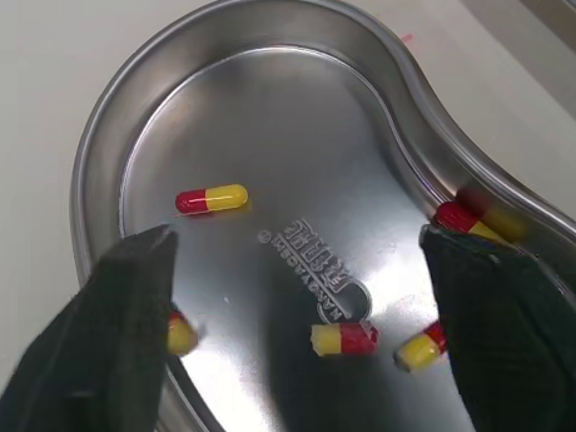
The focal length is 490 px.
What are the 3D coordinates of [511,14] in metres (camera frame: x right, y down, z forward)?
(0.078, -0.070, 0.172)

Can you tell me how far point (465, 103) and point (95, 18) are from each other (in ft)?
0.488

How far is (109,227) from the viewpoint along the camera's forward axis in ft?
0.505

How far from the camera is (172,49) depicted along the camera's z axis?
0.540 ft

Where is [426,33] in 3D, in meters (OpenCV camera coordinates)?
(0.049, -0.065, 0.174)

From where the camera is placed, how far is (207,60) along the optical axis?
0.170 m

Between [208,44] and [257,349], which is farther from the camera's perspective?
[208,44]

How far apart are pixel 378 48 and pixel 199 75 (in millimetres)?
62

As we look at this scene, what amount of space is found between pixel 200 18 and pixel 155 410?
0.413ft

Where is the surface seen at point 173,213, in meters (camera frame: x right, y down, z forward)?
(-0.037, -0.001, 0.158)

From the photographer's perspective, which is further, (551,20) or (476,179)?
(551,20)

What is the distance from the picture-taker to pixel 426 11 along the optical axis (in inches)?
6.96

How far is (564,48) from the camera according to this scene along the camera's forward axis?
0.165 m

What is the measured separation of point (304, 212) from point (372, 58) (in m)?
0.052

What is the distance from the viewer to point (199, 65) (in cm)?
17.0

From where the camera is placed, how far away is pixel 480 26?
17.2 cm

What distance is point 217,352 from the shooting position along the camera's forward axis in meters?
0.142

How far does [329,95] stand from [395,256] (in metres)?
0.056

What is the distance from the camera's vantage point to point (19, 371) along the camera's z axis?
0.065m

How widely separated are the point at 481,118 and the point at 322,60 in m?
0.055

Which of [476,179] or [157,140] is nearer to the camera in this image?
[476,179]
